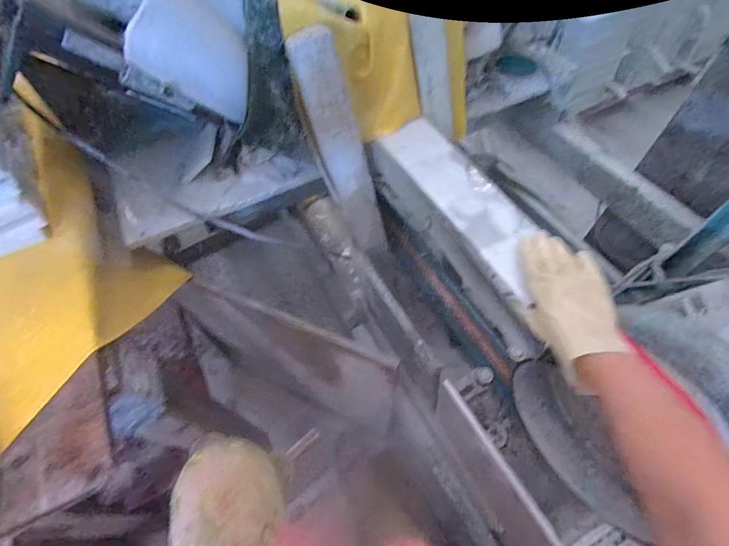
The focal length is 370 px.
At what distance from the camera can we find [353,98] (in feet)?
2.15

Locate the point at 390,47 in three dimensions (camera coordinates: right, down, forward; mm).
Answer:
(43, -376, 622)

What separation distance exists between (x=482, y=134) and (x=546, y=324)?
1212 millimetres

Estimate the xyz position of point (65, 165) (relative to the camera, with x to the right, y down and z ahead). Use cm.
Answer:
(-55.8, -20.0, 69.8)

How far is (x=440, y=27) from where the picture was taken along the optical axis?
0.63 m

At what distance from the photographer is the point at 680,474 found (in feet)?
0.86

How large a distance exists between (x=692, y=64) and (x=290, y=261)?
2.05 metres

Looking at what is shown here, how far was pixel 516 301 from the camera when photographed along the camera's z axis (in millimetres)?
487

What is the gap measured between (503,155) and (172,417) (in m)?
1.50

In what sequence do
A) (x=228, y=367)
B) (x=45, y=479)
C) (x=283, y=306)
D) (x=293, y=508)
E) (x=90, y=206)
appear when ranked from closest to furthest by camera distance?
1. (x=45, y=479)
2. (x=90, y=206)
3. (x=293, y=508)
4. (x=228, y=367)
5. (x=283, y=306)

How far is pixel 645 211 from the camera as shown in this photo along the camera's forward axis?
99.9cm

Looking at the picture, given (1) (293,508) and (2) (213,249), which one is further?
(2) (213,249)

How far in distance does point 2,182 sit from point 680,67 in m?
2.46

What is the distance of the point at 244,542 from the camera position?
13.07 inches

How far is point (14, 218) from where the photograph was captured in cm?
52.9

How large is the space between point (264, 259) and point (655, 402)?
1.36 m

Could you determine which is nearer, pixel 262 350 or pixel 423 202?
pixel 423 202

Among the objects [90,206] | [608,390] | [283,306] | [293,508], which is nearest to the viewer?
[608,390]

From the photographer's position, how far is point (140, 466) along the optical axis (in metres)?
0.82

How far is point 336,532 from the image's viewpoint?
1038 mm

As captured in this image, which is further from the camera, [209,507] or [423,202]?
[423,202]

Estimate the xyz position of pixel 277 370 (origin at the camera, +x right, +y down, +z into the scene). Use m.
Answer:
(-0.269, 0.302, 1.157)

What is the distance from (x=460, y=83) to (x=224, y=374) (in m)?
1.05
